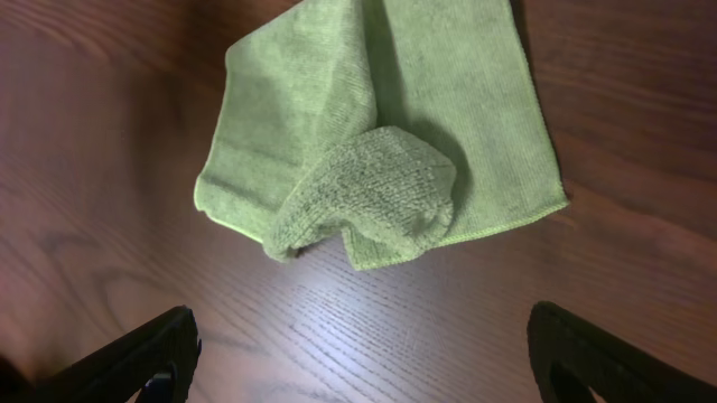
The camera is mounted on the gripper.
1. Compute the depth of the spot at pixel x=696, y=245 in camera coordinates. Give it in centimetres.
19.7 centimetres
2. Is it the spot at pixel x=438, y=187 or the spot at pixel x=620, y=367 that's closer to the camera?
The spot at pixel x=620, y=367
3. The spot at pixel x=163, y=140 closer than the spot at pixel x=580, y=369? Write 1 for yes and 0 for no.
0
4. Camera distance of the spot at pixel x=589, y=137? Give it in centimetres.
21.6 centimetres
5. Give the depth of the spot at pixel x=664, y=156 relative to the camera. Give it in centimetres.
20.2 centimetres
